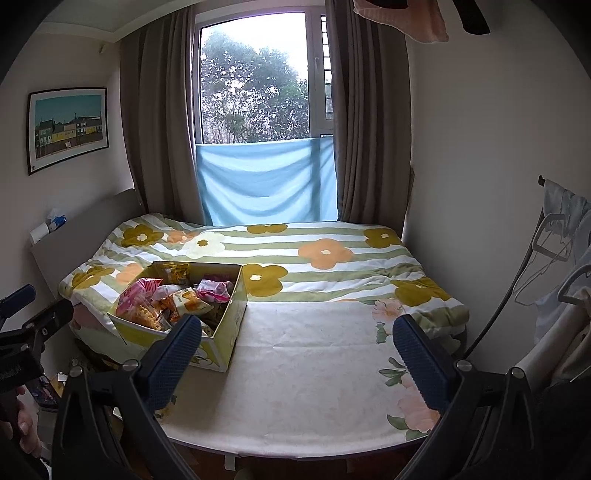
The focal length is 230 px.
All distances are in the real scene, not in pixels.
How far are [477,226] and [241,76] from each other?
179.1 cm

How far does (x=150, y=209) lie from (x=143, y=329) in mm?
1568

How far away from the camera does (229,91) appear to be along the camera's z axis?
53.23 inches

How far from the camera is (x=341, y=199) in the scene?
1559mm

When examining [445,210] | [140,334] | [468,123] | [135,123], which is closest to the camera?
[140,334]

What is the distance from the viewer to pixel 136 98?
1.102 metres

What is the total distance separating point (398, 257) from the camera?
1105 mm

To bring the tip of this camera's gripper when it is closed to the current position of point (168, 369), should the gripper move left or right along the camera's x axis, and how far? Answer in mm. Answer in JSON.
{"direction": "left", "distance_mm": 53}

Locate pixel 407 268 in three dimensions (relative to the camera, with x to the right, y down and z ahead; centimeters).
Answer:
(55.4, 8.0, 102.5)

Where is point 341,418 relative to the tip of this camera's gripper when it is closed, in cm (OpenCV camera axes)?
(8.3, 27.0, 20.3)

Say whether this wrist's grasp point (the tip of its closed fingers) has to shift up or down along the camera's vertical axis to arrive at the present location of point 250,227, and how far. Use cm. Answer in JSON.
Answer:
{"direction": "up", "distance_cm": 20.3}

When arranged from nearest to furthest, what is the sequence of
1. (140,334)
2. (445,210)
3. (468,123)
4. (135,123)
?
(140,334), (468,123), (445,210), (135,123)

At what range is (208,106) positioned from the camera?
1.402m

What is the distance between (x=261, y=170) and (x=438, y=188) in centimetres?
123.8

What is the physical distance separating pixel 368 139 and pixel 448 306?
3.753 feet

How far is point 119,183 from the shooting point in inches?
52.08

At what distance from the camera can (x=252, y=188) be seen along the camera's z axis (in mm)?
1701

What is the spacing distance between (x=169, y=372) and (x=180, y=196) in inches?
72.05

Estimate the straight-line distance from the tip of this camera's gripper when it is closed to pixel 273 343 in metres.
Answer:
0.421

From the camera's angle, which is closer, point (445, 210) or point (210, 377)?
point (210, 377)

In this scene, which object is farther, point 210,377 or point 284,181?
point 284,181

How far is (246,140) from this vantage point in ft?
5.098

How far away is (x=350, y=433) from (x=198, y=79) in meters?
2.064

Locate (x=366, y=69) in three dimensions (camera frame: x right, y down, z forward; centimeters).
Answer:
(45.8, -118.9, 106.7)

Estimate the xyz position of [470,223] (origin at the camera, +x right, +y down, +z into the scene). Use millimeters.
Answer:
(781, -129, 789)

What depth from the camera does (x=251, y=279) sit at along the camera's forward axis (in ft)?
3.376

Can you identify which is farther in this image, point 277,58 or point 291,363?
point 277,58
